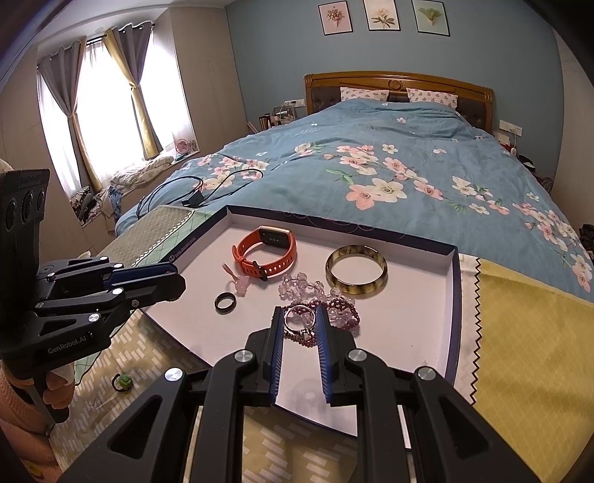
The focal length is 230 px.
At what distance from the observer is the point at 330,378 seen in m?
0.07

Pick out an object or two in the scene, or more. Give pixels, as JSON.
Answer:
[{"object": "clear bead bracelet", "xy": [300, 286]}, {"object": "silver ring", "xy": [294, 320]}, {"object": "amber bangle", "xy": [356, 271]}, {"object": "purple bead bracelet", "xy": [345, 316]}, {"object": "pink ring", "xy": [237, 284]}, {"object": "black ring", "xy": [225, 302]}]

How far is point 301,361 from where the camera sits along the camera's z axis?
16.2cm

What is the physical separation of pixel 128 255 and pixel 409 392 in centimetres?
41.7

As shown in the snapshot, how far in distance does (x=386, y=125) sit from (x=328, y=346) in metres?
1.28

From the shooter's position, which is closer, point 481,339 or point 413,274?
point 481,339

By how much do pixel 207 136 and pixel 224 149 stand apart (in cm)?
140.3

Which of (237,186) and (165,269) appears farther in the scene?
(237,186)

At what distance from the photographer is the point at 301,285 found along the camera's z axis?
21.7 centimetres

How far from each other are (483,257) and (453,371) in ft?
1.01

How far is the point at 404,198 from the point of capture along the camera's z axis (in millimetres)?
448

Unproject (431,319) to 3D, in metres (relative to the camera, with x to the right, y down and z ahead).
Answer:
(0.116, 0.054, 0.169)

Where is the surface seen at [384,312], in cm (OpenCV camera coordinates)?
(7.5, 4.8, 18.3)

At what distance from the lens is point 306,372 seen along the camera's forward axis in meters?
0.15

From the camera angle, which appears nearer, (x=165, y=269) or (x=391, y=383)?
(x=391, y=383)

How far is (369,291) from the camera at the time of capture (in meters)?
0.20

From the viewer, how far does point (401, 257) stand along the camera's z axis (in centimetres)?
22.1

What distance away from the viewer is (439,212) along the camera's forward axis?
40.6 centimetres
